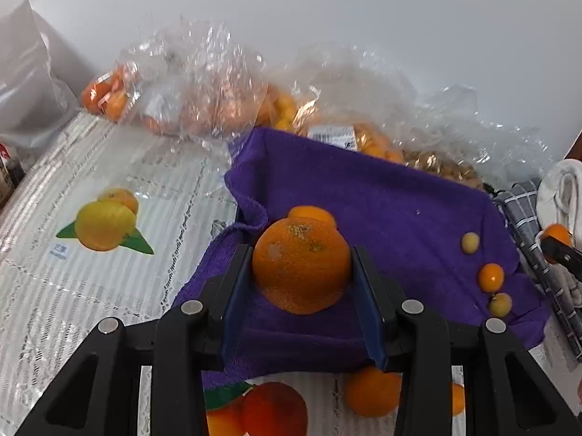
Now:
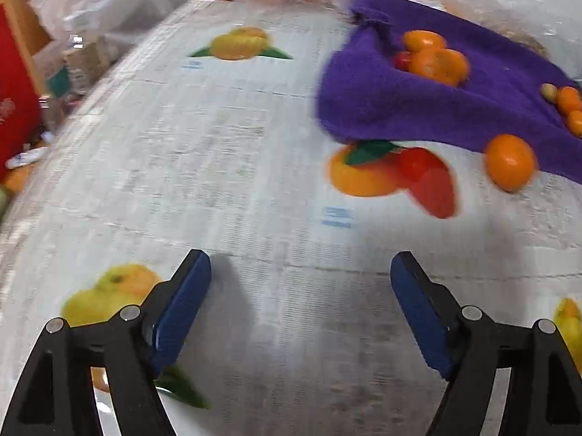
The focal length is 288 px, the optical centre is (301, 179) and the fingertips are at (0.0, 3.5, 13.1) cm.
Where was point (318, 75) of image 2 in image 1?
[174, 288]
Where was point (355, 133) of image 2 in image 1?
[209, 381]
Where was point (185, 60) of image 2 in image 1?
[53, 240]
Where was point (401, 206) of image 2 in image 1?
out of view
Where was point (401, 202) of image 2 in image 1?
out of view
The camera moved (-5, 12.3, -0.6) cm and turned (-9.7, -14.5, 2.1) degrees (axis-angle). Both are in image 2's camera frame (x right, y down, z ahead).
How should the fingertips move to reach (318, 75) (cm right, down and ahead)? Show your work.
Match in image 1: (174, 288)
Lens distortion: too large to triangulate
Depth by eye ≈ 21.2 cm
Right of the camera ≈ 1.3 cm
Down from the camera ≈ -8.0 cm
Offset = (right, down, depth) - fingertips = (1.3, -8.0, 21.2) - (0.0, 3.5, 13.1) = (1.3, -11.5, 8.1) cm
Between the fingers? no
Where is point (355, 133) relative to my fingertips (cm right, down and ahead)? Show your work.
Match in image 1: (209, 381)
Lens distortion: too large to triangulate
Depth by eye ≈ 16.5 cm
Right of the camera = (x - centre x) · depth / focal length = (355 - 301) · 16.5 / 288 = 3.1 cm
Down from the camera = (y - centre y) · depth / focal length = (133 - 179) · 16.5 / 288 = -2.6 cm
Offset = (right, down, depth) - fingertips = (3.1, -2.6, 16.5) - (0.0, 3.5, 13.1) = (3.1, -6.1, 3.4) cm
Between the fingers? no
